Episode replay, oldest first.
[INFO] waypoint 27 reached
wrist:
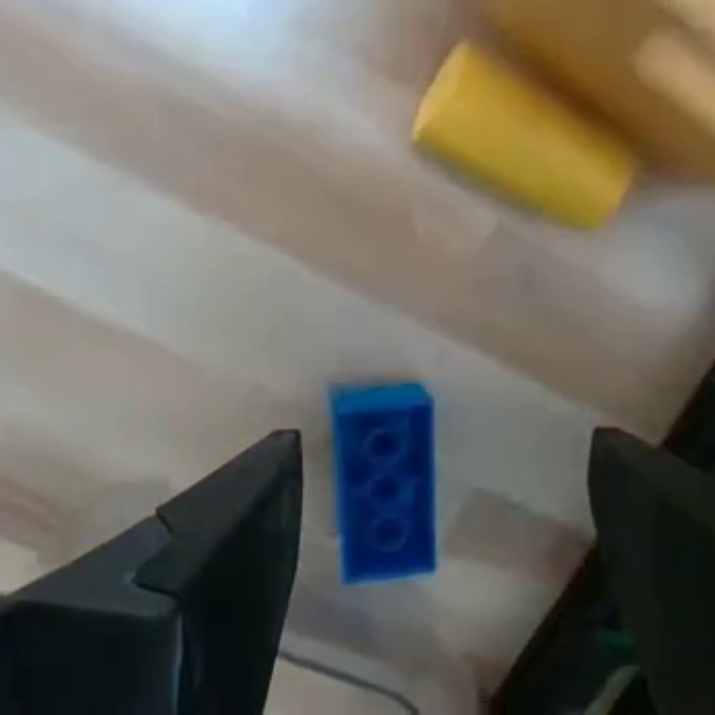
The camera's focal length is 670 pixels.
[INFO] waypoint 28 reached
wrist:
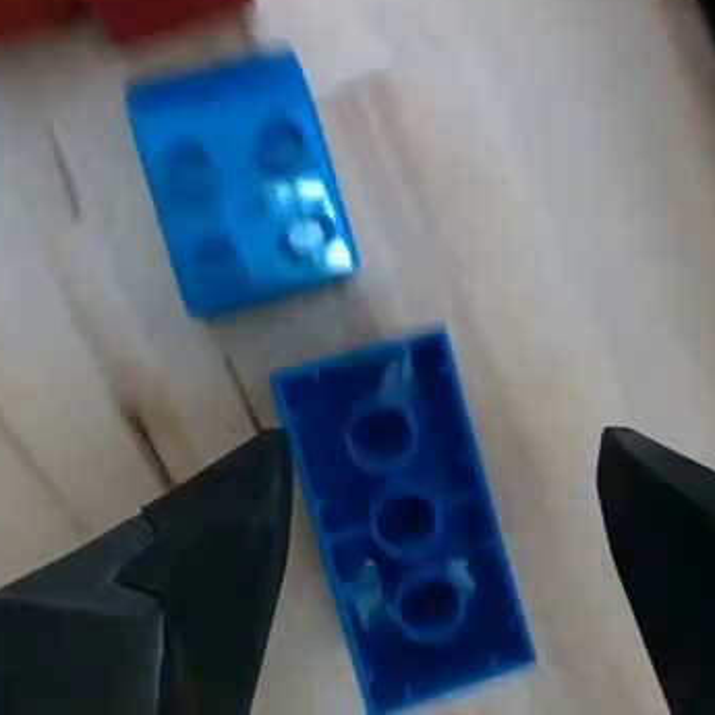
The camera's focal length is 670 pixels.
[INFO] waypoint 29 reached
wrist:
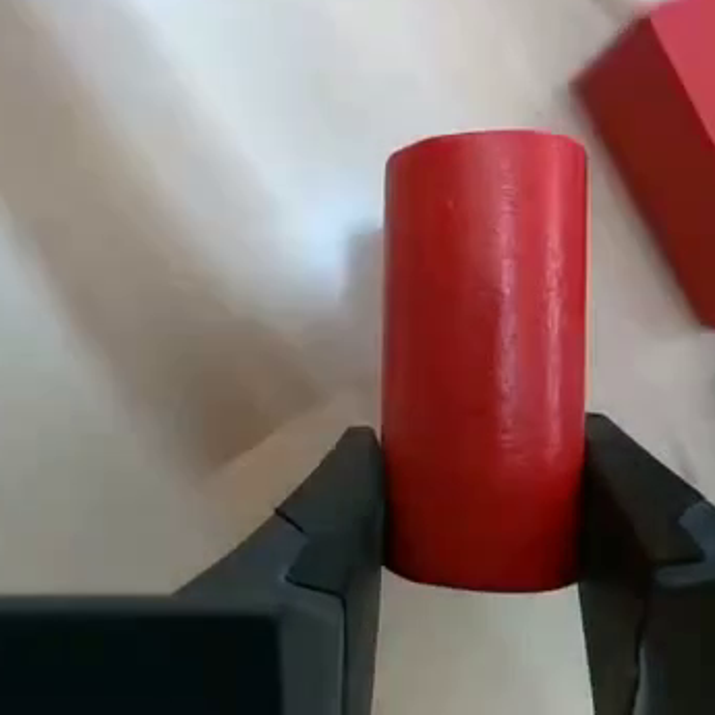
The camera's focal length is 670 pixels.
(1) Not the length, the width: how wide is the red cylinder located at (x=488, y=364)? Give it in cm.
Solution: 2.7 centimeters
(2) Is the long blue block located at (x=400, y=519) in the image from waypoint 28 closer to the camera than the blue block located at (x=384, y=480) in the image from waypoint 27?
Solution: yes
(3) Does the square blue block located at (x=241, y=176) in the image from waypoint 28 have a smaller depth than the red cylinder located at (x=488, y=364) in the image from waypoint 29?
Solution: no
